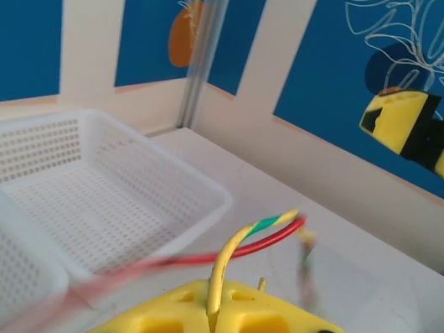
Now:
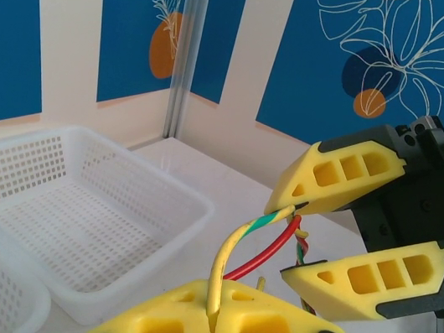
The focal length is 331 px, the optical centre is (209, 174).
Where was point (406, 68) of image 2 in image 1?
[434, 66]
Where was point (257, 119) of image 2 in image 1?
[274, 113]
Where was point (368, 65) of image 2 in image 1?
[393, 61]
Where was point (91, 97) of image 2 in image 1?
[109, 82]
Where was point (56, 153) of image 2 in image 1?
[72, 136]
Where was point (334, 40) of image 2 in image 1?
[360, 35]
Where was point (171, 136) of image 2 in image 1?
[185, 126]
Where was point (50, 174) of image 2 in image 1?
[65, 157]
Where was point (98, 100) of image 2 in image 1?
[116, 85]
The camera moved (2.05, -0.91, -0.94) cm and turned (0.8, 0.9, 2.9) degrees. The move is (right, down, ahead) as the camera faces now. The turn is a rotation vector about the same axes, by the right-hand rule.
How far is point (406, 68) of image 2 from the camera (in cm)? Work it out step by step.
In image 1: (434, 66)
Lens distortion: small
Without the rotation = (434, 66) rotated by (-0.8, -0.9, -2.9) degrees = (420, 61)
Parallax in x = 420 − 406 = 14 px
Pixels from centre = 420 − 209 = 211 px
Depth = (focal length × move right − pixels from centre × move ahead) ÷ parallax = (331 × 2.05 − 211 × (-0.94)) ÷ 14 = (678.55 − (-198.34)) ÷ 14 = 876.89 ÷ 14 = 62.6 cm
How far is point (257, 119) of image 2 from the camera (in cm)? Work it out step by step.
In image 1: (274, 113)
Lens distortion: small
Without the rotation = (274, 113) rotated by (-0.8, -0.9, -2.9) degrees = (265, 115)
Parallax in x = 265 − 257 = 8 px, too small to triangulate
Depth ≈ 82.4 cm
